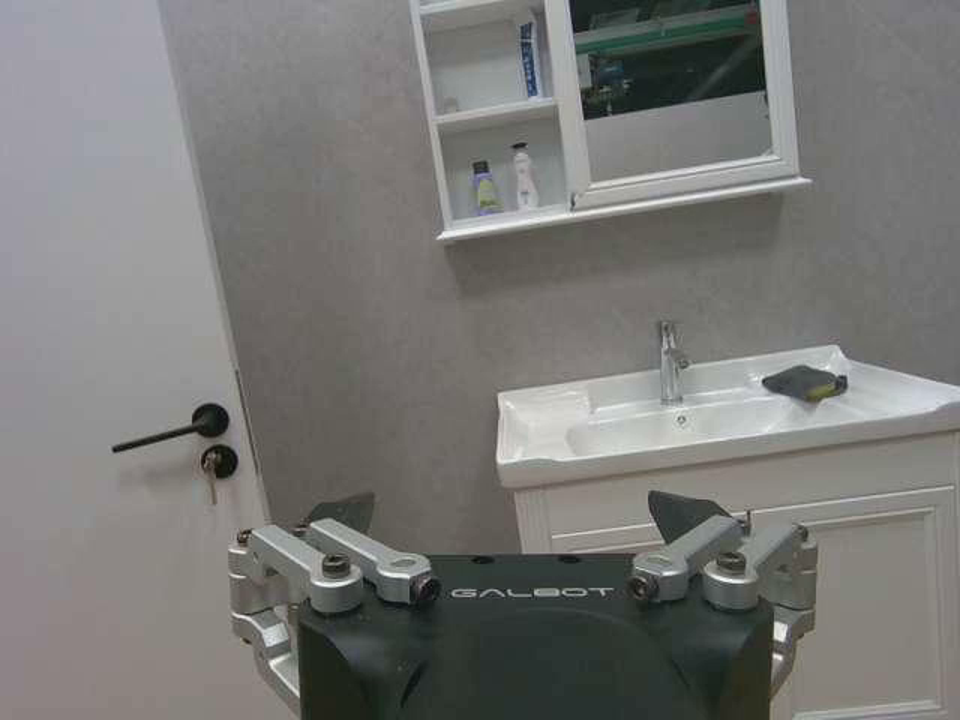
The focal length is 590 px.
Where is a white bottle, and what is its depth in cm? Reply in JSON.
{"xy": [528, 198], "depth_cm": 94.3}
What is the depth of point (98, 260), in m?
0.624
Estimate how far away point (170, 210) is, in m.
0.622
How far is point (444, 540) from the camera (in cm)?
83.0
